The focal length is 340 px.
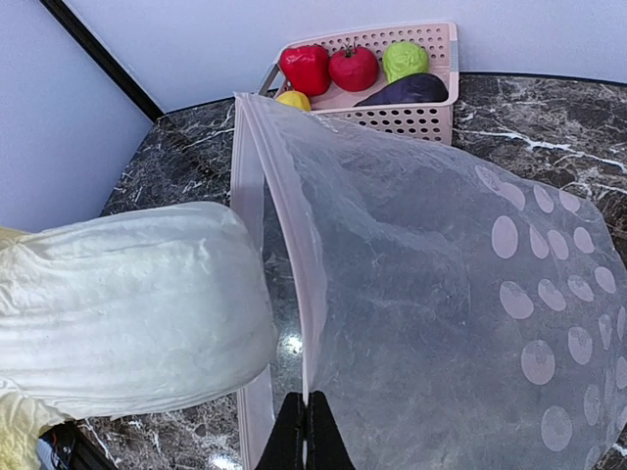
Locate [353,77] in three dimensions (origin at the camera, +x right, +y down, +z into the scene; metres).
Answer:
(0.074, -0.240, 0.470)

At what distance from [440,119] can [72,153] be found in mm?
760

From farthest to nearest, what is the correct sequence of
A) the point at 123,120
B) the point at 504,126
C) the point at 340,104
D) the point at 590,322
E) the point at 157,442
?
the point at 123,120, the point at 340,104, the point at 504,126, the point at 157,442, the point at 590,322

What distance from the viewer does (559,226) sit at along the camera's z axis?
0.883 feet

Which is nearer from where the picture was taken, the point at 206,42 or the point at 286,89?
the point at 286,89

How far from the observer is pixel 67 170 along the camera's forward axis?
0.63 meters

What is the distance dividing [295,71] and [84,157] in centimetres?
54.5

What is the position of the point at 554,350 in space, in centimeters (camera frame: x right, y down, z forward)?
(21.4, 9.8, 22.2)

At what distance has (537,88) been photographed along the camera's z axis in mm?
378

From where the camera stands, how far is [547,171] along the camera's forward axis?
32.0 centimetres

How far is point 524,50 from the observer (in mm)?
384

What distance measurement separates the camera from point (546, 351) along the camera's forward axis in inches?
8.83

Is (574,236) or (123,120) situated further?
(123,120)

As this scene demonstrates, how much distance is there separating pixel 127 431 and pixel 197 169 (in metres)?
0.45

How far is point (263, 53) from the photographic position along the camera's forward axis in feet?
1.87

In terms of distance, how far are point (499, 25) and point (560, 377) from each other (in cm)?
46.4

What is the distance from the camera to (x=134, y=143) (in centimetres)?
79.5
